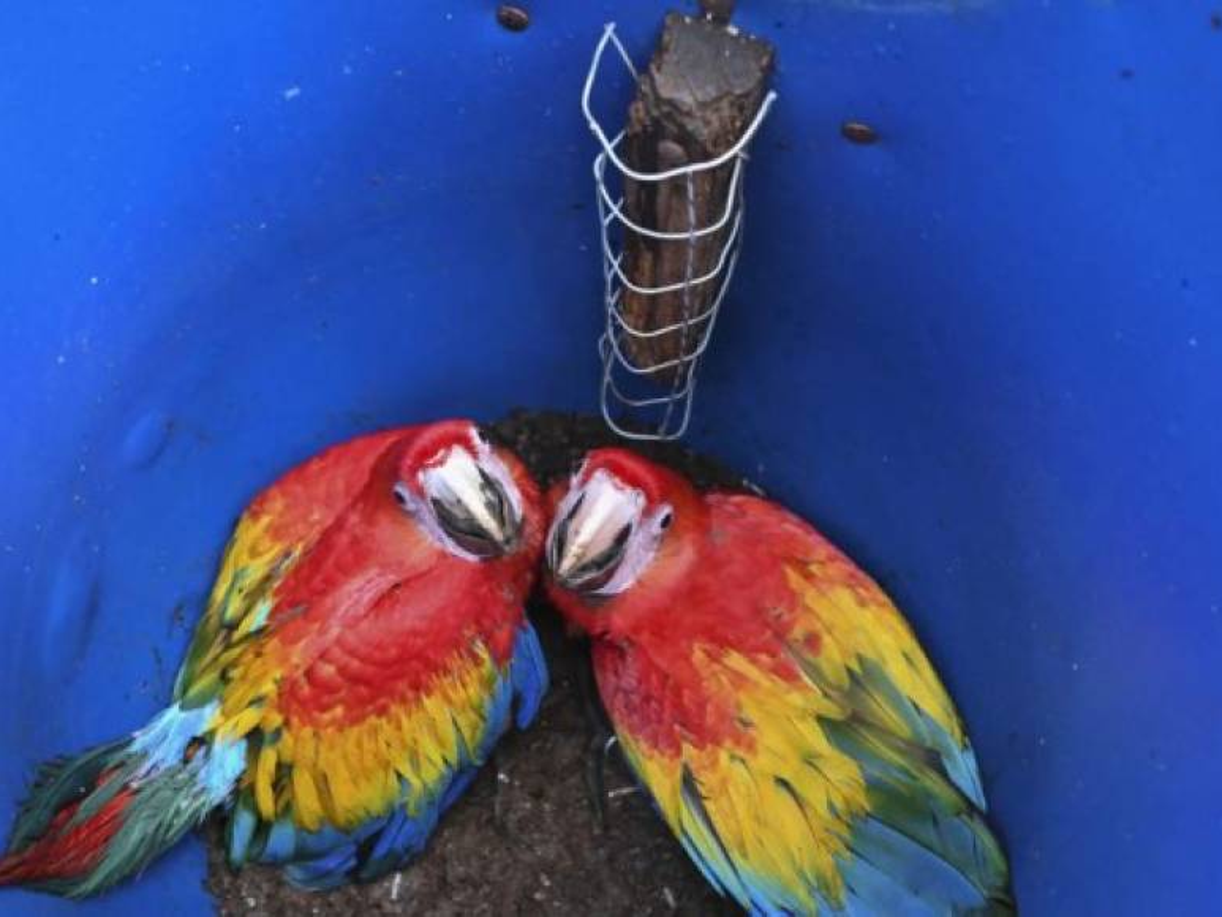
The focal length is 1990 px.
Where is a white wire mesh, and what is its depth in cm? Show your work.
Position in the image: (669, 377)
Edge pixels: (612, 22), (656, 437)
Size in pixels = √((656 − 612)² + (437 − 22)²) = 417 px
True size ≈ 25.1 cm
Distance = focal length × true size ÷ size in pixels = 1990 × 25.1 ÷ 417 = 119.8 cm
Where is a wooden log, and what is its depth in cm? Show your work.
Position in the image: (669, 138)
Edge pixels: (653, 378), (716, 2)
Size in pixels = √((716 − 653)² + (378 − 2)²) = 381 px
True size ≈ 20.1 cm
Distance = focal length × true size ÷ size in pixels = 1990 × 20.1 ÷ 381 = 105.0 cm
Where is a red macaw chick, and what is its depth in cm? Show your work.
Position in the image: (321, 677)
Edge pixels: (65, 895), (530, 483)
Size in pixels = √((530 − 65)² + (895 − 483)²) = 621 px
True size ≈ 36.1 cm
Distance = focal length × true size ÷ size in pixels = 1990 × 36.1 ÷ 621 = 115.7 cm
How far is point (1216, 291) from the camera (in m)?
0.953
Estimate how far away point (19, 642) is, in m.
1.105
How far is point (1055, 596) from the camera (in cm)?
105.8
